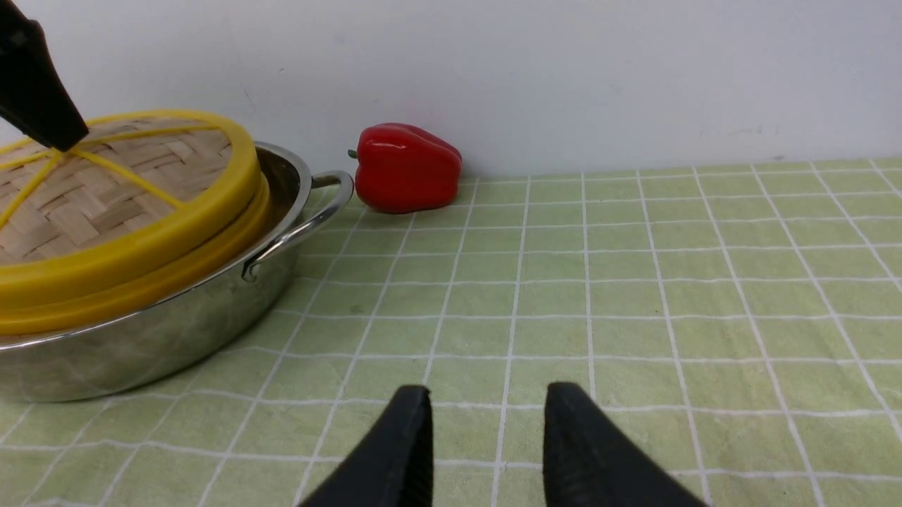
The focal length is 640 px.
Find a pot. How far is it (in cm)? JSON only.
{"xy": [176, 332], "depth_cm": 31.5}
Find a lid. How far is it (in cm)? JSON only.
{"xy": [106, 197], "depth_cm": 33.7}
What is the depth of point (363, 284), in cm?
39.9
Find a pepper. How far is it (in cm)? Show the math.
Pixel: (406, 170)
Opposite edges: (355, 174), (461, 157)
Apparent size = sqrt((461 - 355)**2 + (174 - 157)**2) = 107 px
Actual size ~ 7.9 cm
Distance from the camera = focal length * actual size / apparent size = 640 * 7.9 / 107 = 47.3 cm
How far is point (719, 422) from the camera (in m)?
0.28
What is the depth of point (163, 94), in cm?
52.0
